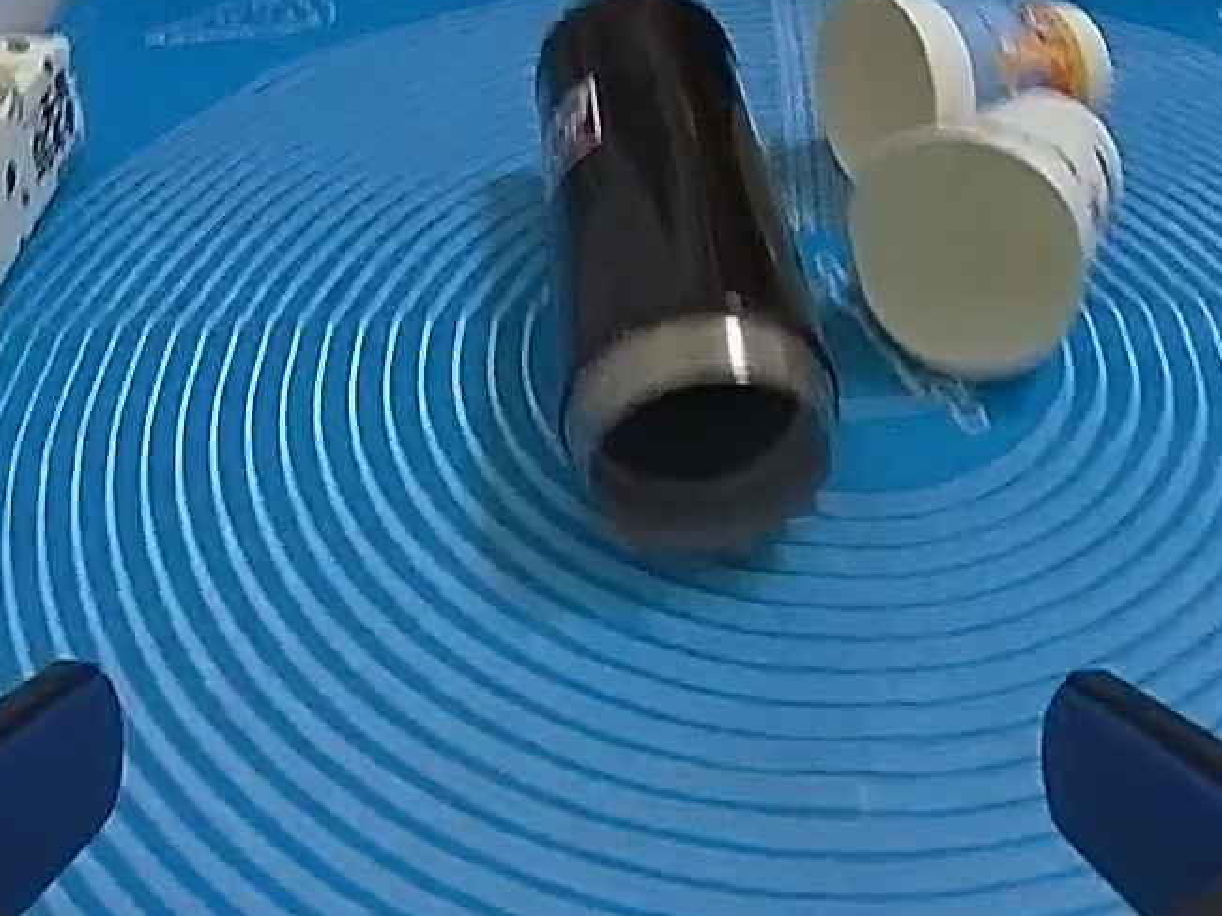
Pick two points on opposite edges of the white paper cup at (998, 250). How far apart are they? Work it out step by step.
Physical size ≈ 6.9 cm
Endpoints: (956, 126), (1037, 364)
Apparent size = √((1037 − 956)² + (364 − 126)²) = 251 px
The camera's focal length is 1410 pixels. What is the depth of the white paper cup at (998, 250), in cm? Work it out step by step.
Distance = focal length × physical size ÷ apparent size = 1410 × 6.9 ÷ 251 = 38.8 cm
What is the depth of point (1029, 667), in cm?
30.4
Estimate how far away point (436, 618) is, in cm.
32.5
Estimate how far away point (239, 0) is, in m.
0.631
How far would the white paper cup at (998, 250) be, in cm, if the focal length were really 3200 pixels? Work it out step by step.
Distance = focal length × physical size ÷ apparent size = 3200 × 6.9 ÷ 251 = 88.0 cm
